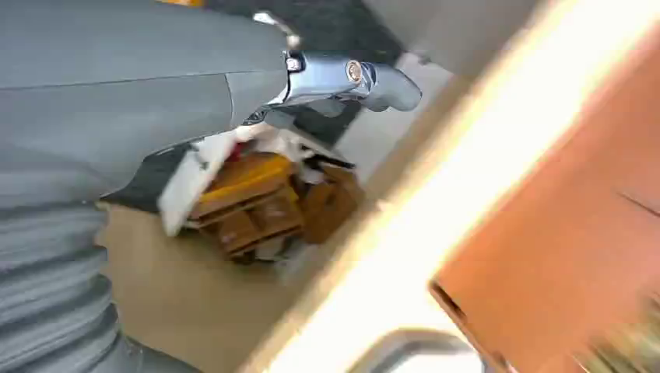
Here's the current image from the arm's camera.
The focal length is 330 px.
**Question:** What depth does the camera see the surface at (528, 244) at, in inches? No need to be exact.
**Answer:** 7 in

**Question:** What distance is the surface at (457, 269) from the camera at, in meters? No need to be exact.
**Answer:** 0.20 m

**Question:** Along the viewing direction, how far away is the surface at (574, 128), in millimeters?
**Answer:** 186 mm

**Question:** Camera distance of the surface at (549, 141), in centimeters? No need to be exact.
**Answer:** 19 cm

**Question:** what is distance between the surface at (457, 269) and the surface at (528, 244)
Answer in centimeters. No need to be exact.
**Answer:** 4 cm

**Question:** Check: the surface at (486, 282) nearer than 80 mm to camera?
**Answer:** No

